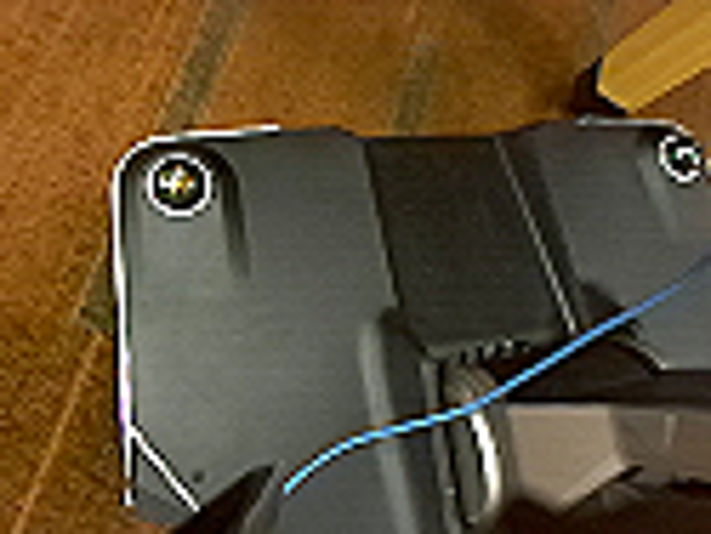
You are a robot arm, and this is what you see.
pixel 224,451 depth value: 403 mm
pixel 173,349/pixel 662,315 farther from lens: Pixel 662,315
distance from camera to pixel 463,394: 406 mm
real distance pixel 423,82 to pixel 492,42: 176 mm
